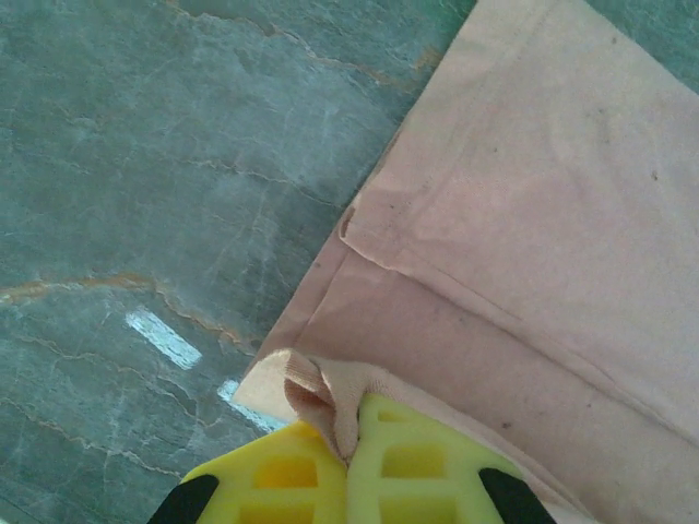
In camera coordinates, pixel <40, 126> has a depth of 17 centimeters.
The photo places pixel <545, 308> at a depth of 20 centimeters.
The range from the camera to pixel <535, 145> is 19 centimeters.
